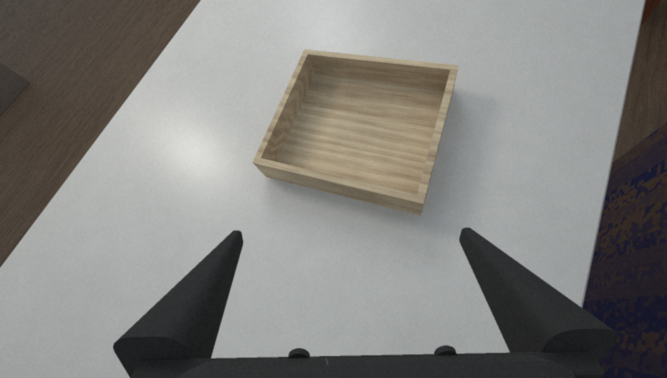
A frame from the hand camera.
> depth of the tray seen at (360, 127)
Somewhere near 35.1 centimeters.
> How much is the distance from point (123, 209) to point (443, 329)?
roughly 37.9 centimeters
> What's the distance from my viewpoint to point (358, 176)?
Somewhere near 32.8 centimeters.
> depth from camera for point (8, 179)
Approximately 159.8 centimeters.
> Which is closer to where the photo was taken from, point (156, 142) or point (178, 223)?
point (178, 223)
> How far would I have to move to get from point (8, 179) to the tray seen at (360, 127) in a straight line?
Estimated: 211.1 centimeters.
